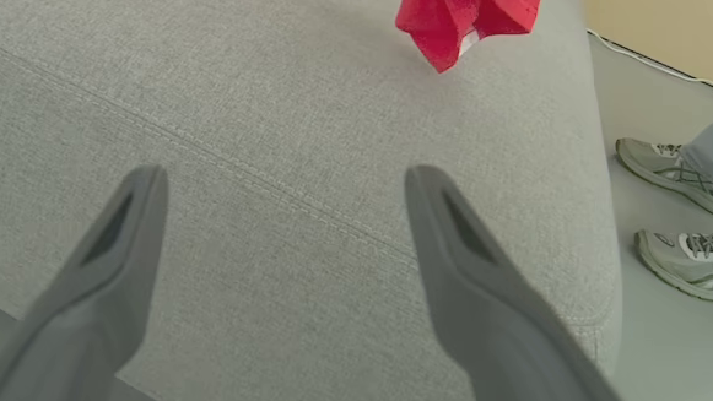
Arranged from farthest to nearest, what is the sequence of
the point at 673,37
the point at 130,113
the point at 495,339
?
the point at 673,37
the point at 130,113
the point at 495,339

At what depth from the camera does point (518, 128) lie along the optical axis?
0.459 m

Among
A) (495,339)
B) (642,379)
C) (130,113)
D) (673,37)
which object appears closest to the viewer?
(495,339)

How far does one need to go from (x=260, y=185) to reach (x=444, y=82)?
0.582ft

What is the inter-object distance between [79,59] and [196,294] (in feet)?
0.560

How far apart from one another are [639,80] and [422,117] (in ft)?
4.607

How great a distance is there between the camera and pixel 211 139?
14.45 inches

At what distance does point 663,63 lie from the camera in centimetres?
171.6

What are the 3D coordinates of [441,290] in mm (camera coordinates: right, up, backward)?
(13, -13, -97)

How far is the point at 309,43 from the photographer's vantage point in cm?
43.9

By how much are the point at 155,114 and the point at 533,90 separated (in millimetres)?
314

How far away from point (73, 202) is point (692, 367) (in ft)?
2.885

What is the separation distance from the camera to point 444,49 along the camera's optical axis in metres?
0.431

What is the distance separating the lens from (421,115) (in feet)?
1.391

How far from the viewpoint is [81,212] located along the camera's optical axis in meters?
0.379

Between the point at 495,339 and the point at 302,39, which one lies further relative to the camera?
the point at 302,39

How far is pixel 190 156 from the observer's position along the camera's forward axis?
36.5 centimetres

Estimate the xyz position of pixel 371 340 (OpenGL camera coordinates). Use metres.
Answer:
(0.008, -0.082, -0.380)

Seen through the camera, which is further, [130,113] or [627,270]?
[627,270]

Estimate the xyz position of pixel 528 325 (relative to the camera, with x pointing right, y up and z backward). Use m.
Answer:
(0.022, -0.016, -0.084)

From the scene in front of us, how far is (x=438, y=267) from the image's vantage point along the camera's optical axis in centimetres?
9.7

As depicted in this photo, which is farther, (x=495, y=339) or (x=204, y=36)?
(x=204, y=36)

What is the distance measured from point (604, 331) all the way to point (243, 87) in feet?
0.891
